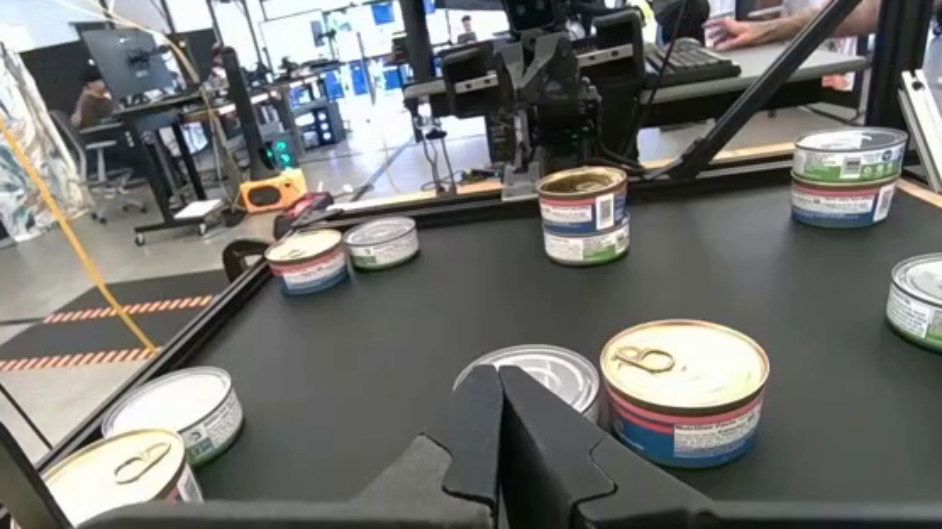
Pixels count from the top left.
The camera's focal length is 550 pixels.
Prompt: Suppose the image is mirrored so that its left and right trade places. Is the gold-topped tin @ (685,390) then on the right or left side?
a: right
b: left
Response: b

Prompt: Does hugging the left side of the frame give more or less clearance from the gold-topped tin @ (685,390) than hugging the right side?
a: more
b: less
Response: a

